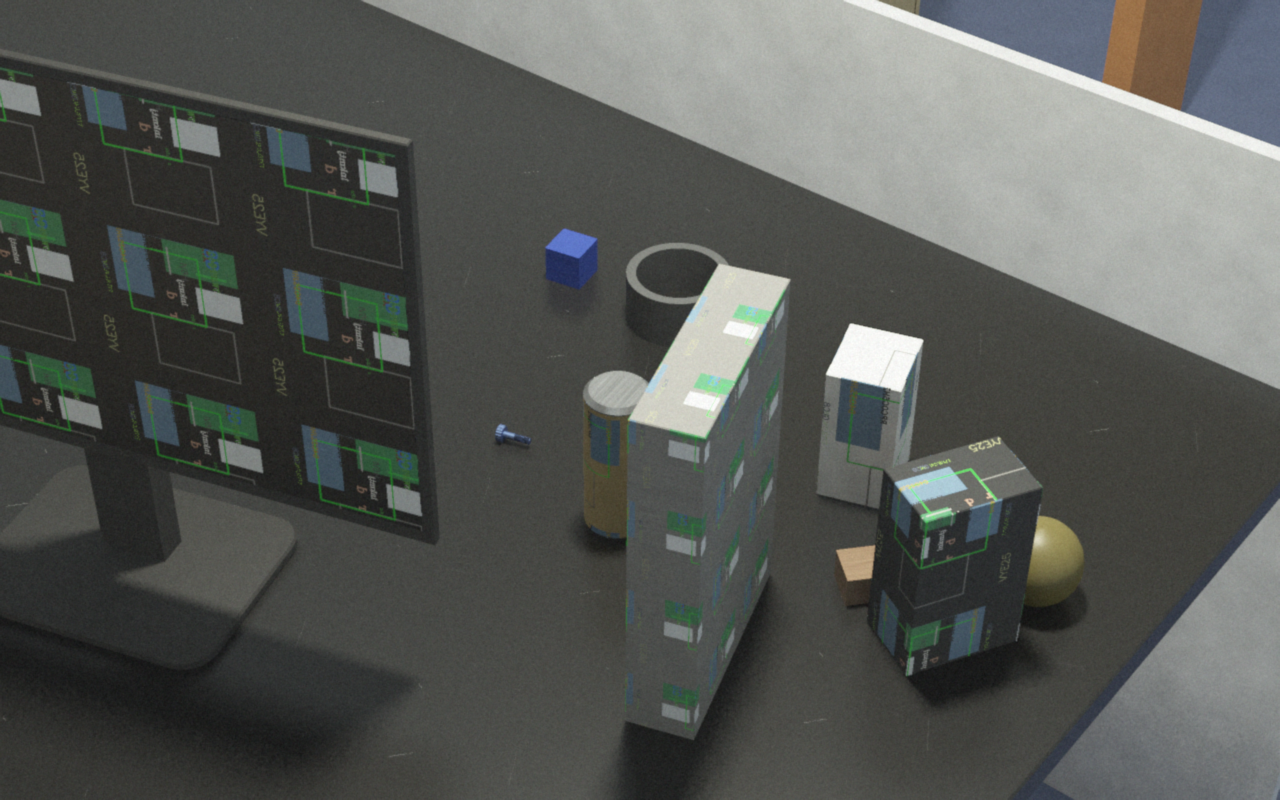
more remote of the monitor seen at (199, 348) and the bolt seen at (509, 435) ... The bolt
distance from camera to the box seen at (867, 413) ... 1.64 meters
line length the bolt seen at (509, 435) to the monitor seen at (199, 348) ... 0.36 meters
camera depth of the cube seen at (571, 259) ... 1.91 meters
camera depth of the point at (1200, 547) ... 1.67 meters
